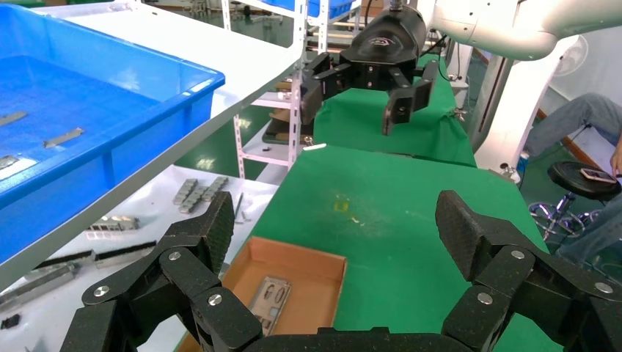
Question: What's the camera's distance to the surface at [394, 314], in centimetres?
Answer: 52.8

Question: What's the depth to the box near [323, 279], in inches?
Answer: 22.6

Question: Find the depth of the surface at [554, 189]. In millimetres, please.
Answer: 2369

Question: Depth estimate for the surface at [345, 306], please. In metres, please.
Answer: 0.534

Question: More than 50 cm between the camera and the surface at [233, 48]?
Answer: yes

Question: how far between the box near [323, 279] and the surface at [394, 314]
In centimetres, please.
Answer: 13.3

